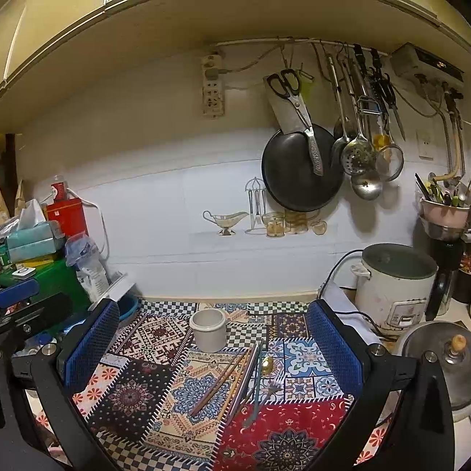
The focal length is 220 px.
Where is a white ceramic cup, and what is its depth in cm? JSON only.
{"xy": [208, 330], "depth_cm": 49.9}
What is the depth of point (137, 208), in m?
0.691
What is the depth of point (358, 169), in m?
0.481
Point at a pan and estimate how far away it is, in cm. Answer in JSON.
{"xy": [301, 170], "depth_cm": 50.1}
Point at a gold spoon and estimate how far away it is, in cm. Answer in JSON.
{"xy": [266, 364], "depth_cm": 45.8}
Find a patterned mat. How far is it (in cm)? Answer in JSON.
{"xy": [131, 395], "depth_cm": 39.7}
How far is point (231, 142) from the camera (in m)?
0.581
